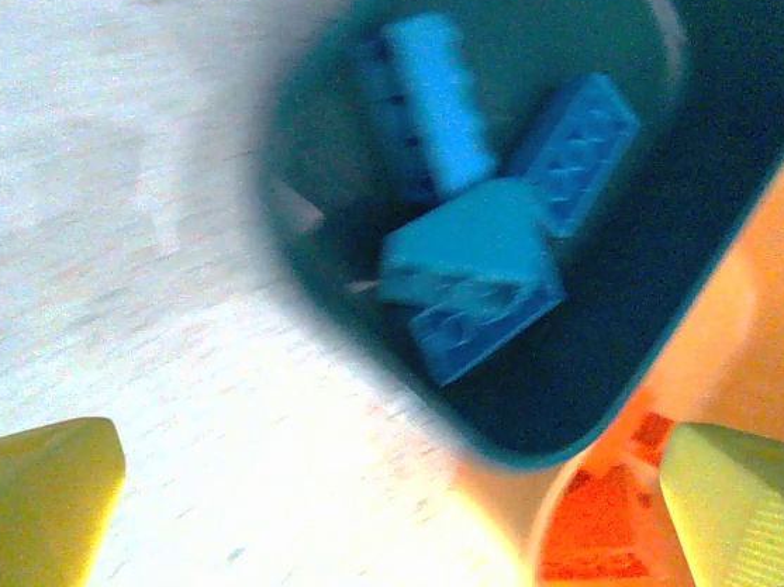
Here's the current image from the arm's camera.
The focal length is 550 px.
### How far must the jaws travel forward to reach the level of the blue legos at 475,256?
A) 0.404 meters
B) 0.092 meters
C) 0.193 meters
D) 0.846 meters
B) 0.092 meters

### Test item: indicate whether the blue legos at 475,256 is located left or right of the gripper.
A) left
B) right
B) right

